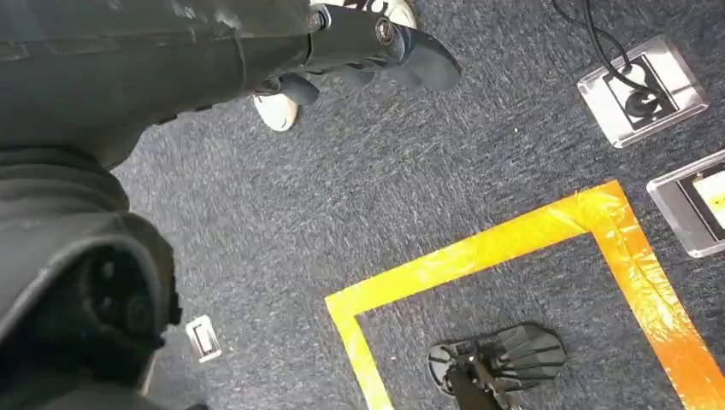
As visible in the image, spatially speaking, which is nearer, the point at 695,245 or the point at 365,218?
the point at 695,245

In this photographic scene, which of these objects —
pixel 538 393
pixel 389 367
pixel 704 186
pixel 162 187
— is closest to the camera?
pixel 704 186

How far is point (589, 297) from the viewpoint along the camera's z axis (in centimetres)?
55.9

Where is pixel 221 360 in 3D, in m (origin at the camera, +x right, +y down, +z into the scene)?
(-0.422, 0.441, 1.039)

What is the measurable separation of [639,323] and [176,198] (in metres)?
1.099

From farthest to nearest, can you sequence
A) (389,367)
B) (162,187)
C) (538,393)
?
1. (162,187)
2. (389,367)
3. (538,393)

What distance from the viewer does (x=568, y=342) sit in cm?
58.0

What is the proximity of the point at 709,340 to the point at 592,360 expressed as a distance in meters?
0.146

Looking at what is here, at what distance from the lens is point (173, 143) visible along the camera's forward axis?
1021 millimetres

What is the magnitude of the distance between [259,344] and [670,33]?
1022mm

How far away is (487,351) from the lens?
0.633m

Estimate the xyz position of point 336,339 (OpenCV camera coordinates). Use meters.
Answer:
(-0.073, 0.300, 0.823)

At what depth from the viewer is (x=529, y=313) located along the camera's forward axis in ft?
1.988

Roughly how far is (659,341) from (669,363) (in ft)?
0.108

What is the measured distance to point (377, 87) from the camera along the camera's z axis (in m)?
0.693

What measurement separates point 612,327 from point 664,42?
41.1 centimetres

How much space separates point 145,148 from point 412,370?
98.3 centimetres

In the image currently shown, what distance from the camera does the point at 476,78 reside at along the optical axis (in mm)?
606

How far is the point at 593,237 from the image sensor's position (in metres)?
0.549

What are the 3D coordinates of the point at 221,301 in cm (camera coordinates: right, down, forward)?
(-40.5, 26.3, 100.5)

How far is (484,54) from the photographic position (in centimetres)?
59.6

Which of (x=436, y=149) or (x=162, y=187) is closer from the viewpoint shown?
(x=436, y=149)
